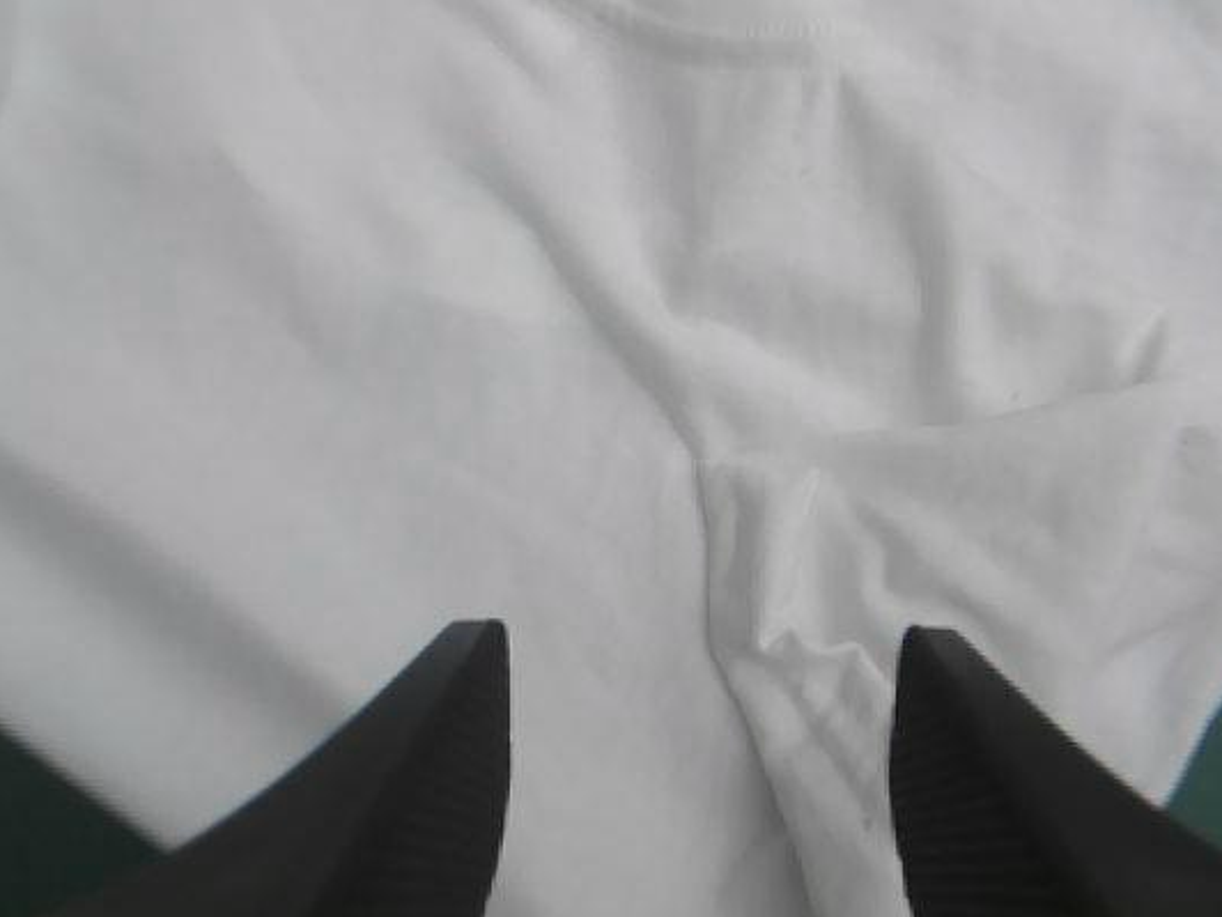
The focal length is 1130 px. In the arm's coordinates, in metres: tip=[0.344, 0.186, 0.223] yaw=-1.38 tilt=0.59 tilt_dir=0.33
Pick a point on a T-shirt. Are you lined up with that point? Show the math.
T-shirt: at (648, 279)
Spot straight below the gripper: (743, 680)
Gap right in the picture ≈ -0.023 m
Gap up in the picture ≈ 0.092 m
Picture right, in the arm's axes = (cos(yaw), sin(yaw)) = (cos(-1.38), sin(-1.38)) = (0.190, -0.982)
Picture up, in the arm's axes = (-sin(yaw), cos(yaw)) = (0.982, 0.190)
Move = gap right × picture right + gap up × picture up = -0.023 × (0.190, -0.982) + 0.092 × (0.982, 0.190) = (0.086, 0.040) m
New position = tip + move = (0.344, 0.186) + (0.086, 0.040) = (0.430, 0.226) m
Length of the move = √(0.086² + 0.040²) = 0.095 m
Lined up (within 0.02 m)? 0.095 ≥ 0.02, so no
